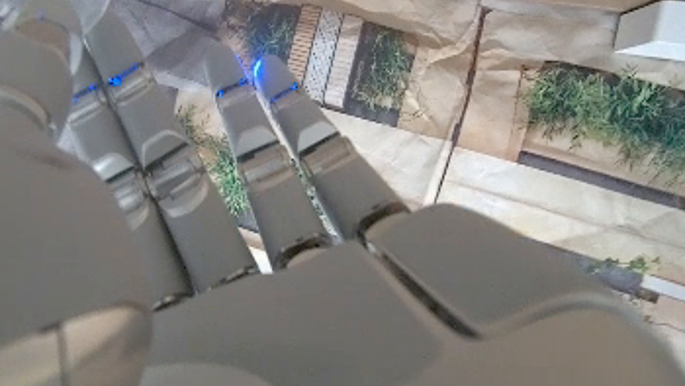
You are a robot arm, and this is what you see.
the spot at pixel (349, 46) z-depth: 0.62 m.
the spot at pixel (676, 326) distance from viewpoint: 0.68 m.
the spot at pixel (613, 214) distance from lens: 0.66 m.
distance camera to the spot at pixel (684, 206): 0.67 m.
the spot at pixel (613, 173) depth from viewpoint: 0.65 m.
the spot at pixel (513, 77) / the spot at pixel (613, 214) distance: 0.20 m.
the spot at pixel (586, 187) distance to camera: 0.65 m.
